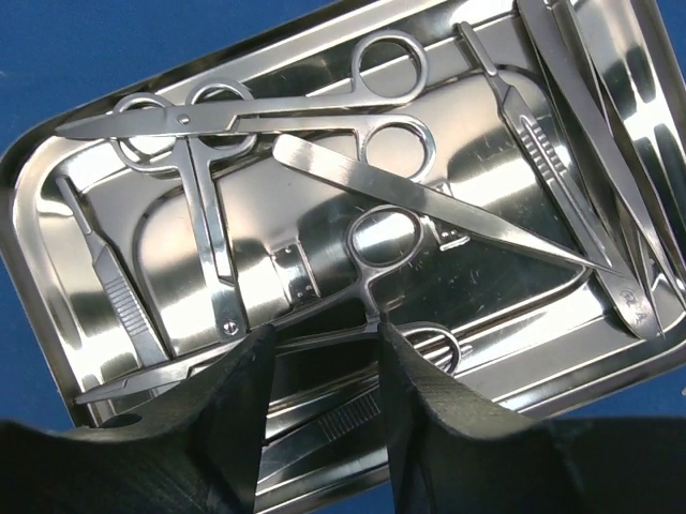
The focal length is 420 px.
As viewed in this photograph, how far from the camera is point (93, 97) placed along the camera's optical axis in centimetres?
15.4

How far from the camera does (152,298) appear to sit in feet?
0.510

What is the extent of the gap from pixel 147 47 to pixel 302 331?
0.120 meters

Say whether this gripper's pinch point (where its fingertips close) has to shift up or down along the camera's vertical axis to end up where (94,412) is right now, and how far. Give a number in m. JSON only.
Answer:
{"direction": "down", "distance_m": 0.033}

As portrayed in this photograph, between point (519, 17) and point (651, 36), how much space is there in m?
0.046

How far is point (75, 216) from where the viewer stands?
0.153 m

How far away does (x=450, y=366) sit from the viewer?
0.511 feet

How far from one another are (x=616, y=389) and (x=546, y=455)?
15.3 cm

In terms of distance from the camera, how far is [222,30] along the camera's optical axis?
0.500 feet

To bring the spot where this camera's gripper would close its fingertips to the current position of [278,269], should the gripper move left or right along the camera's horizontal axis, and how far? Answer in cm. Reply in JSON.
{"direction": "left", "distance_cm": 1.8}

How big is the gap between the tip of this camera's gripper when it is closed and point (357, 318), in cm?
1.3

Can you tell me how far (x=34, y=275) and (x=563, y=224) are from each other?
7.75 inches

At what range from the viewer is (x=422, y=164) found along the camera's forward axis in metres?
0.153

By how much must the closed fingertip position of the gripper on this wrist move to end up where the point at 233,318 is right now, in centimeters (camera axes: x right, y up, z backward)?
(-3.5, 0.3, -0.7)

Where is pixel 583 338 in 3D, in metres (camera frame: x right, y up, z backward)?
(0.088, -0.029, -0.155)

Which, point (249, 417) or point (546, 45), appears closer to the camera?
point (249, 417)

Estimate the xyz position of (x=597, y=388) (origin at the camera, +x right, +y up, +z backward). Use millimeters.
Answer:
(93, -48, -155)

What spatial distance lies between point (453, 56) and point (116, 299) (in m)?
0.154

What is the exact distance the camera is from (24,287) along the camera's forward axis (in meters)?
0.153

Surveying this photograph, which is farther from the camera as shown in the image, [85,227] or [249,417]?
[85,227]

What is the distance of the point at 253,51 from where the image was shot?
151mm

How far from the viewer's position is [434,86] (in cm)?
15.3

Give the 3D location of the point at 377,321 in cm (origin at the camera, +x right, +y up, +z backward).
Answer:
(1.0, -2.3, -15.5)

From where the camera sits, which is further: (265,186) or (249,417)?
(265,186)

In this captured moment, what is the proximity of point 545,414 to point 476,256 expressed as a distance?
6.5 centimetres
